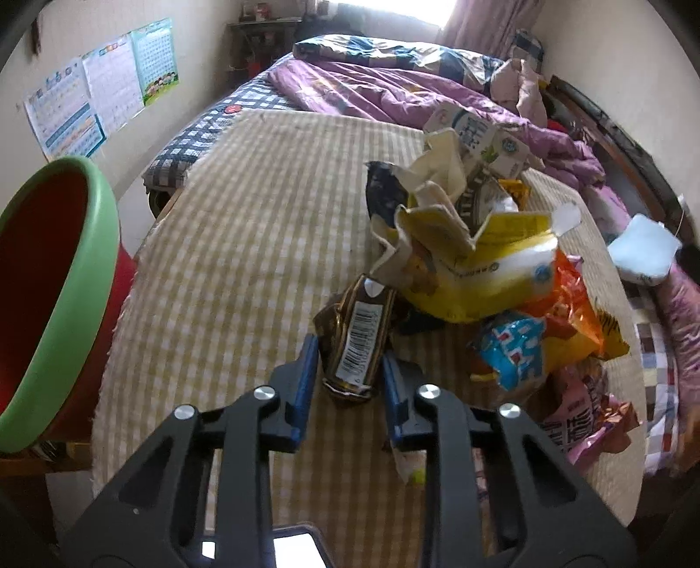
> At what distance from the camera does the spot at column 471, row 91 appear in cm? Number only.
115.0
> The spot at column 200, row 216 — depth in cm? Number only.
17.5
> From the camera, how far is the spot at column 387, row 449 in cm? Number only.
12.0
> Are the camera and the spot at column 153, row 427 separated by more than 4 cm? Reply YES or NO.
YES
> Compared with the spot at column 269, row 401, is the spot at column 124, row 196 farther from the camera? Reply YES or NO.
YES
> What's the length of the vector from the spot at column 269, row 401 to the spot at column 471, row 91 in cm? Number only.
168.8
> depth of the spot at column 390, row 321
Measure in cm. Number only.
11.4
